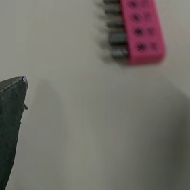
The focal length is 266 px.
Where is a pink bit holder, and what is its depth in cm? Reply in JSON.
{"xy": [136, 17], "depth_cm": 13.2}
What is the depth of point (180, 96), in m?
0.120
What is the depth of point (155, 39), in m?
0.124
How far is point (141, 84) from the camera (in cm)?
12.3
